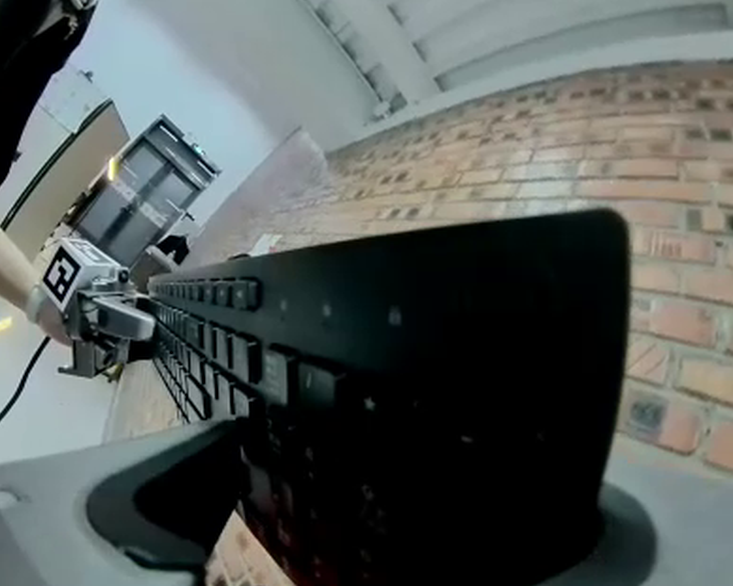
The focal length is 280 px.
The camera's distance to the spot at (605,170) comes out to 43.1 cm.
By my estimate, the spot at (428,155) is 99.3 cm from the camera.
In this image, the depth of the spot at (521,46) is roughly 95.3 cm.
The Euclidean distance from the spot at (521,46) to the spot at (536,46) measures 7.0 cm.
